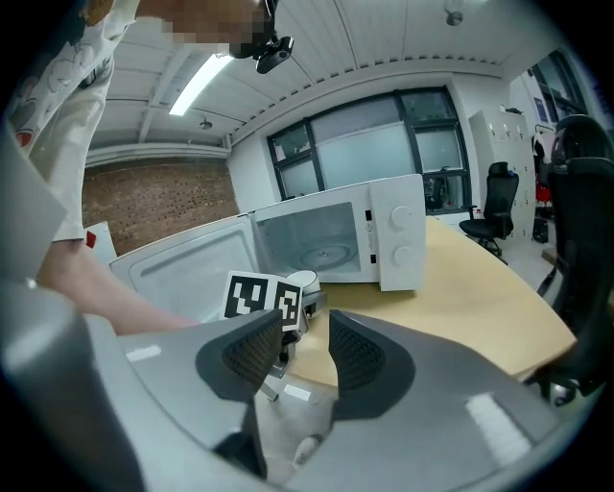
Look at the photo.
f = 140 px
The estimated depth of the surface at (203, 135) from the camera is 1.96 m.
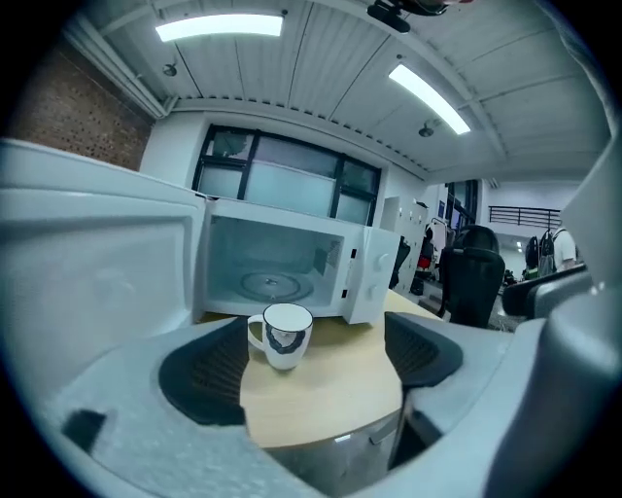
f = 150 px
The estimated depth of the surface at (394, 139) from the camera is 2.04 m.
